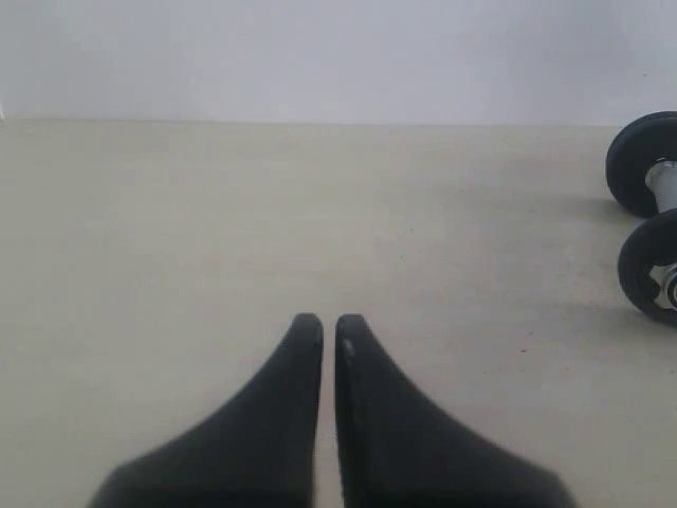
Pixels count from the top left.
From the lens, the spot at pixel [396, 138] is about 644 millimetres away.
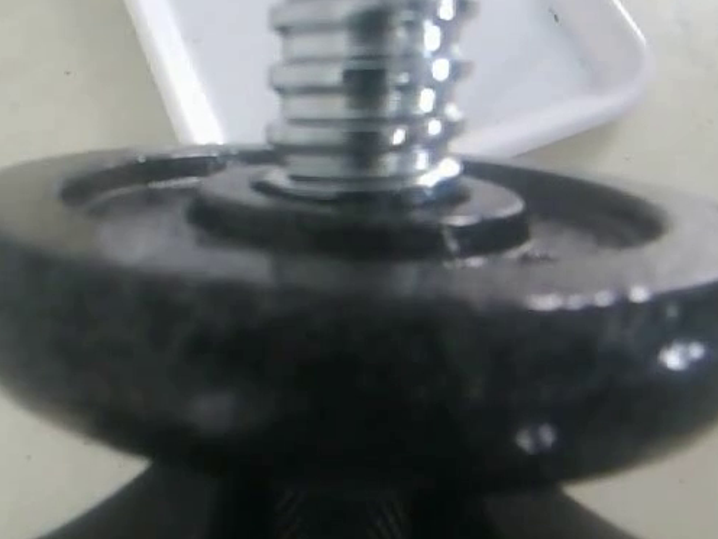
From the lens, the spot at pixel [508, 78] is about 327 millimetres away.
